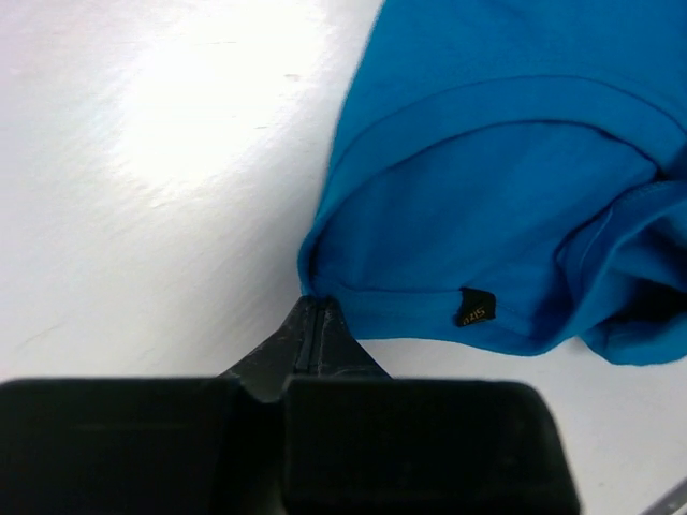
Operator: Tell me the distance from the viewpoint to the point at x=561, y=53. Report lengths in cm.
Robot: 15.6
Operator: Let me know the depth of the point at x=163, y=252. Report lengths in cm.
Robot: 16.5
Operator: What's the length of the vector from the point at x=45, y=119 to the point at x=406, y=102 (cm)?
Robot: 13.0
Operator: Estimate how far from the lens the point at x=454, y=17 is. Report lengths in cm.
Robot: 15.1
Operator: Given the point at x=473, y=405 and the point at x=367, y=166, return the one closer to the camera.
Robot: point at x=473, y=405
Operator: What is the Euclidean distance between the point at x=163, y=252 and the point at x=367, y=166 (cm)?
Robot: 8.6
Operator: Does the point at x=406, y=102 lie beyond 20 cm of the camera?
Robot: No
